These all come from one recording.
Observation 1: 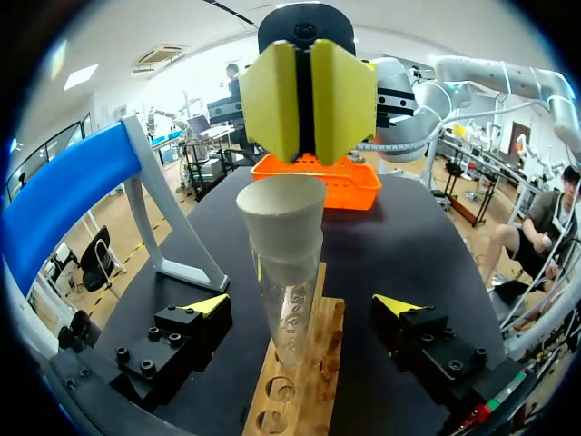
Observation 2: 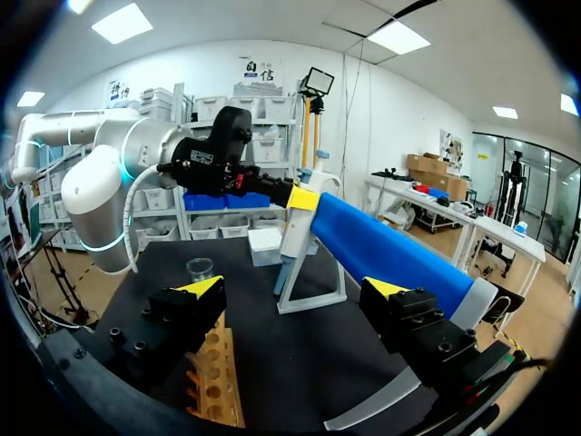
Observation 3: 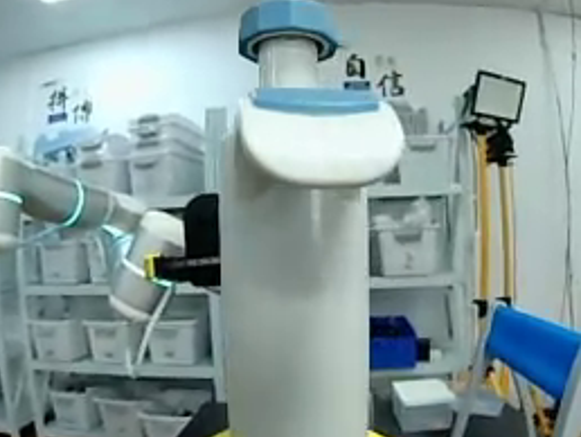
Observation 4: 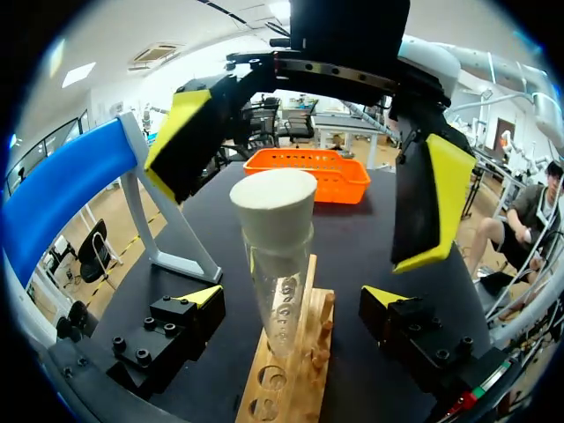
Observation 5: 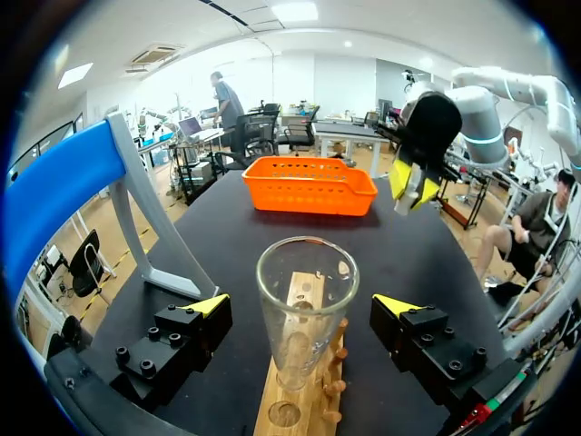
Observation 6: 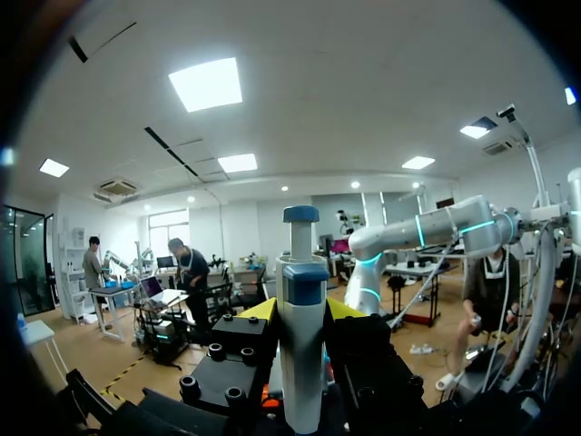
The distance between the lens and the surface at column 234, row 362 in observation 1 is 0.185 m.
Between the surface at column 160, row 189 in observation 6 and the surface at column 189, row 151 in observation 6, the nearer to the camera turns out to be the surface at column 189, row 151 in observation 6.
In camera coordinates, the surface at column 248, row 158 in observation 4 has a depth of 1.451 m.
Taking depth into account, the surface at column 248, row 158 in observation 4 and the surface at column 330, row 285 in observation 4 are 1.391 m apart.
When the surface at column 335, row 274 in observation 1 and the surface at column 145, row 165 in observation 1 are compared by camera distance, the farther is the surface at column 335, row 274 in observation 1.
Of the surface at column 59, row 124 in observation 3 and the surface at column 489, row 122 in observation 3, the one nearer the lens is the surface at column 489, row 122 in observation 3.
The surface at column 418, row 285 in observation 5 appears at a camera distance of 0.268 m.
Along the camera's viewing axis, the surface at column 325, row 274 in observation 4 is 0.284 m out.
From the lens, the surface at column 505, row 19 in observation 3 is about 2.698 m away.
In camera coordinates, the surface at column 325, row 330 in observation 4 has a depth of 0.152 m.
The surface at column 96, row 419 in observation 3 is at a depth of 2.333 m.
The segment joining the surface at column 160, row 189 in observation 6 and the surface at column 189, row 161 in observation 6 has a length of 1.532 m.
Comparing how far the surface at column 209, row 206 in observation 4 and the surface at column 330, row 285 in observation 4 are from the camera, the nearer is the surface at column 330, row 285 in observation 4.
